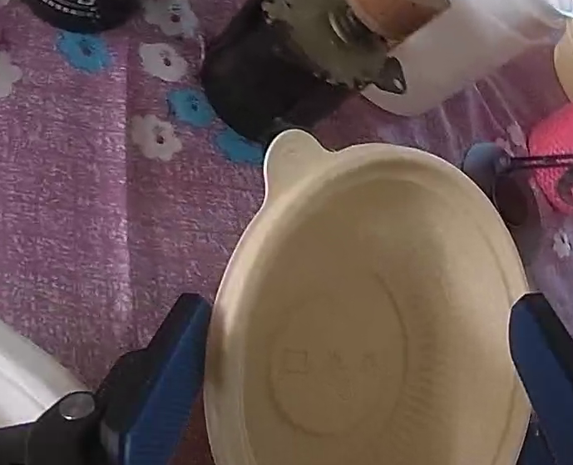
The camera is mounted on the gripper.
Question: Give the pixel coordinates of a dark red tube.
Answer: no dark red tube in this image

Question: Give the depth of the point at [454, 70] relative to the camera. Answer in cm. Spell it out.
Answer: twenty-three centimetres

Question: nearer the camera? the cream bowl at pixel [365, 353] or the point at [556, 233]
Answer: the cream bowl at pixel [365, 353]

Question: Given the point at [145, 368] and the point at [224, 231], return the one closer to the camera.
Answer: the point at [145, 368]

